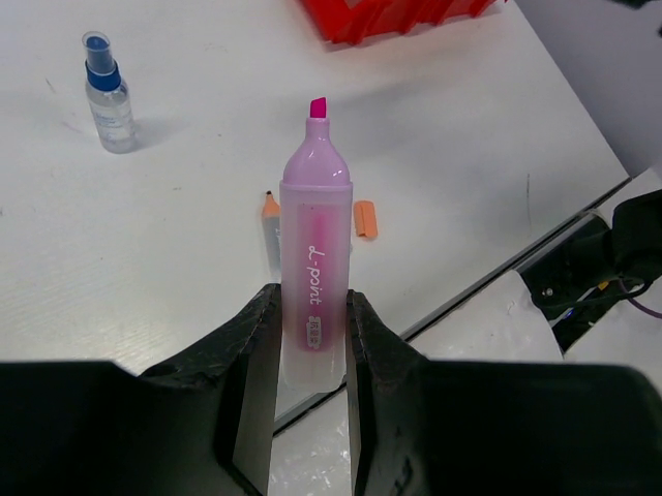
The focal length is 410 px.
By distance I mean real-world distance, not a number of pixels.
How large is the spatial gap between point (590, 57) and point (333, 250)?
30.47 inches

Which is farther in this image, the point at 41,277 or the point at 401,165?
the point at 401,165

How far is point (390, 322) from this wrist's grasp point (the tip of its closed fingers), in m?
0.303

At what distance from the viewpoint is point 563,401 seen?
0.032 m

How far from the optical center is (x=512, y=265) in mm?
530

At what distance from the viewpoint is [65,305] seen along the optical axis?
338 millimetres

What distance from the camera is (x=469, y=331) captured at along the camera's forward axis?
465mm

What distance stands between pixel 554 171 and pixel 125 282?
59.4 centimetres

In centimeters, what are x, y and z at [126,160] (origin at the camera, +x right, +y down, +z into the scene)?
(-19.7, -8.8, 38.9)

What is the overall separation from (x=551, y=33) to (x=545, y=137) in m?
0.235

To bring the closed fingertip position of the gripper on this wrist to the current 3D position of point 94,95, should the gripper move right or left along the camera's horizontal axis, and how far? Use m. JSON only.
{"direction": "left", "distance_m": 0.178}

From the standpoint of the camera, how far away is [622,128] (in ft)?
2.246

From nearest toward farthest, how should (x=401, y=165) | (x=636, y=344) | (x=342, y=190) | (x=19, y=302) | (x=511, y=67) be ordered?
(x=342, y=190), (x=19, y=302), (x=401, y=165), (x=636, y=344), (x=511, y=67)

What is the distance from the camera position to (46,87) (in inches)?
15.07

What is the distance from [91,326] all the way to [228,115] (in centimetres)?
25.1

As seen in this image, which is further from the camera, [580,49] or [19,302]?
[580,49]

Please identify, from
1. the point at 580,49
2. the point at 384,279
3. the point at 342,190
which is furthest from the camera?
the point at 580,49

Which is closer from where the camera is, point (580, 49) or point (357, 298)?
point (357, 298)

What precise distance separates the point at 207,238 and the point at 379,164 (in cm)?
22.3

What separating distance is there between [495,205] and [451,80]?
0.196 meters

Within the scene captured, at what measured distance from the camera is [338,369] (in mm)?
146

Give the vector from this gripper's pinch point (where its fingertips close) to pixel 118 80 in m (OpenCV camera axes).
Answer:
(-0.159, -0.150, 0.162)

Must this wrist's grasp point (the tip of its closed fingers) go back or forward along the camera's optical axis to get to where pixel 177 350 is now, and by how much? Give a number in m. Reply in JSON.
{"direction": "forward", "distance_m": 0.208}

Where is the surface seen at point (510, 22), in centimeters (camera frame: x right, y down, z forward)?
(30.3, -38.8, 67.8)

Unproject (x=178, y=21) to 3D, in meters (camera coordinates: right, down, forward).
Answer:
(-0.172, -0.261, 0.454)

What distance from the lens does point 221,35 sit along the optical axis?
1.536 ft

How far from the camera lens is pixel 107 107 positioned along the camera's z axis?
1.063 feet
